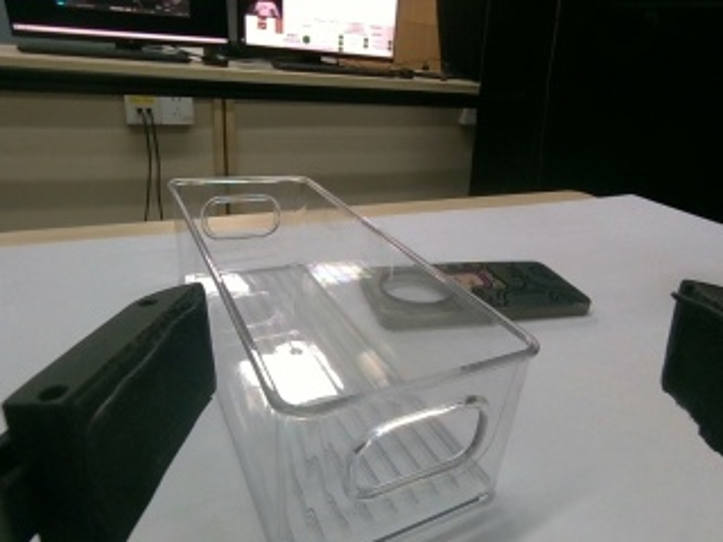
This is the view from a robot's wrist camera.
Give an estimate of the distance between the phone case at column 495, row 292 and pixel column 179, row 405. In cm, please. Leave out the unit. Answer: 30.7
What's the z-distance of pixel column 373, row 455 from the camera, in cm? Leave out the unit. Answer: 21.8
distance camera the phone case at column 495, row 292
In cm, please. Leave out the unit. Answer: 36.0
